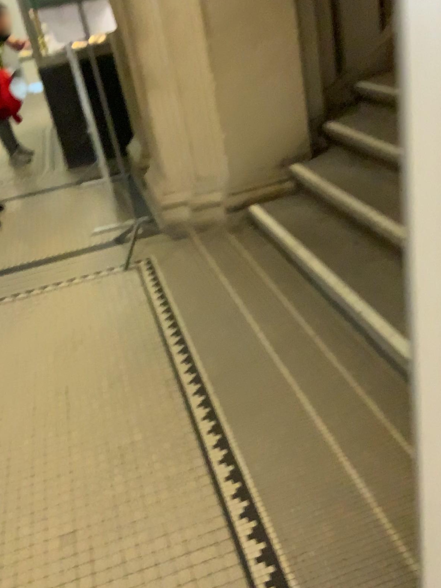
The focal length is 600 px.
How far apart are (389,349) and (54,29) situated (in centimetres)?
236

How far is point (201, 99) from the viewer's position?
3.55m

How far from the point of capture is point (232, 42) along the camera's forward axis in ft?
10.9

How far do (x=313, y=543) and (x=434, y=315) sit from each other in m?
1.08

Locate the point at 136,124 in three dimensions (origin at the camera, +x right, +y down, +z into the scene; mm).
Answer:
(-536, -1082, 3839)

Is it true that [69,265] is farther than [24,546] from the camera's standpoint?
Yes

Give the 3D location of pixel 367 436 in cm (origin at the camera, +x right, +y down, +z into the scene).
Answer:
(48, 46, 197)

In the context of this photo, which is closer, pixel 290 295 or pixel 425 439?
pixel 425 439

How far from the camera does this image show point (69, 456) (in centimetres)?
216

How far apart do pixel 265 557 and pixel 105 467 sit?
682mm

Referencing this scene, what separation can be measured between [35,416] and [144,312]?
2.63 ft

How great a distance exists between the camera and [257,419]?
7.07ft

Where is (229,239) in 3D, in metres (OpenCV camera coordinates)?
(0.05, -0.33, 3.62)

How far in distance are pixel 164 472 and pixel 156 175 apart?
2.30m

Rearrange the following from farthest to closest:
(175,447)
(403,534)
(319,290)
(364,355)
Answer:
1. (319,290)
2. (364,355)
3. (175,447)
4. (403,534)

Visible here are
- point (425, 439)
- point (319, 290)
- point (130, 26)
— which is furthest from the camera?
point (130, 26)

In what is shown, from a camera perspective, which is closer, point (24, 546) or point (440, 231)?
point (440, 231)

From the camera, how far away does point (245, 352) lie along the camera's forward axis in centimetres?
253

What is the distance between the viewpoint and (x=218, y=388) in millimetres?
2348

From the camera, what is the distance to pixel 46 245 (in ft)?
13.6

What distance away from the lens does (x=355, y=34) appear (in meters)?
3.89

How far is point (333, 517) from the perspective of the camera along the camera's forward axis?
5.62ft

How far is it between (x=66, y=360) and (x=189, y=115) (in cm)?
171
